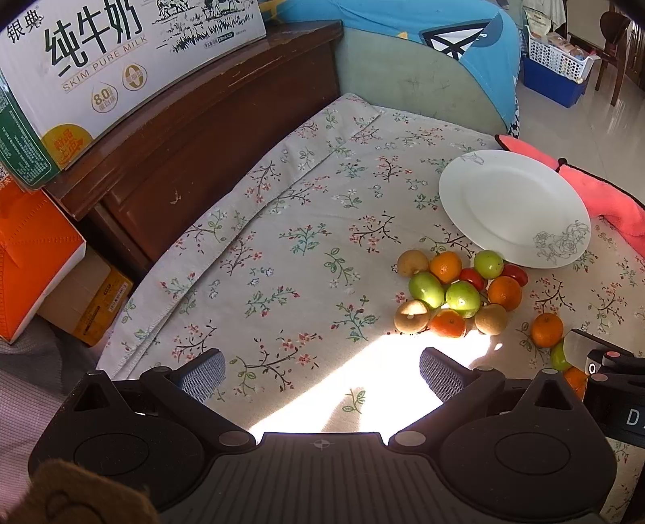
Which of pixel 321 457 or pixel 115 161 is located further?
pixel 115 161

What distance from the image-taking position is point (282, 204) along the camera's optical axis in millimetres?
374

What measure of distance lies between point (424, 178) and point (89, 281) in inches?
18.86

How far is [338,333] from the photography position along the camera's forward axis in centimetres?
26.6

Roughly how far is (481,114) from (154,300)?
0.55 m

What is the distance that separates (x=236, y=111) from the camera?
311 millimetres

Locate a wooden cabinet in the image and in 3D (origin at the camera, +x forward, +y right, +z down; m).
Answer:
(193,133), at (0.275, -0.139, -0.156)

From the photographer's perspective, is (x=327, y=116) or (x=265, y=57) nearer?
(x=265, y=57)

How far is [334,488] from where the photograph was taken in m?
0.05

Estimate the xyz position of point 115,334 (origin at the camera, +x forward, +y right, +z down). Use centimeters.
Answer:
(26.6, -22.5, 6.0)

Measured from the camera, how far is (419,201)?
34.0 centimetres

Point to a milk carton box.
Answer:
[100,72]

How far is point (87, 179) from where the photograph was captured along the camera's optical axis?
0.18 meters

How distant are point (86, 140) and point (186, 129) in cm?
11.1

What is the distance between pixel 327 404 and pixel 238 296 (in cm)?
14.5

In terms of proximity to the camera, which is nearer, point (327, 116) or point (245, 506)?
point (245, 506)

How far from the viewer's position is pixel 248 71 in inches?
11.09

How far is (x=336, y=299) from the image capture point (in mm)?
284

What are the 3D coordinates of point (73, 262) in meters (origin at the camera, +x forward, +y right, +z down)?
(0.268, -0.297, -0.020)
